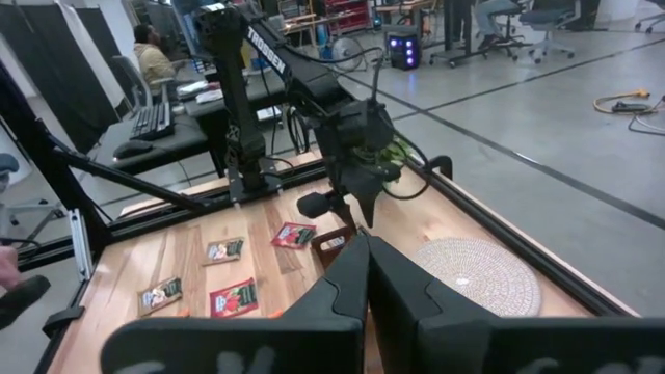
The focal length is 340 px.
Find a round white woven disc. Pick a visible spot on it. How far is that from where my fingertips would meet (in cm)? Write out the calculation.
Where the fingertips would meet: at (365, 247), depth ≈ 10.9 cm
Round white woven disc: at (479, 269), depth ≈ 50.0 cm
Forward = object depth − fingertip depth = 50.0 − 10.9 = 39.1 cm
Right of the fingertips ≈ 20.8 cm
Down from the fingertips ≈ 10.0 cm
Straight-line distance = √(forward² + right² + down²) = √(39.1² + 20.8² + 10.0²) = 45.4 cm
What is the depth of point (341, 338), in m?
0.036
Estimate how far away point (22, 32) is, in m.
3.129
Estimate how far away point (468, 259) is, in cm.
52.0
